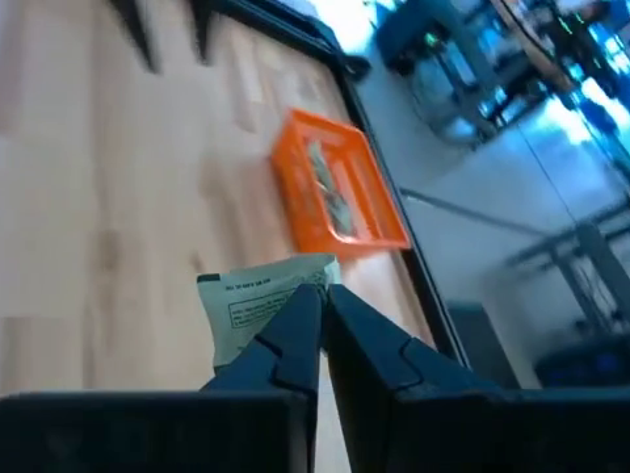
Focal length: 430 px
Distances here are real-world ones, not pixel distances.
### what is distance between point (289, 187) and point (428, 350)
356 millimeters

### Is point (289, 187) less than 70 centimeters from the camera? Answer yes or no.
Yes

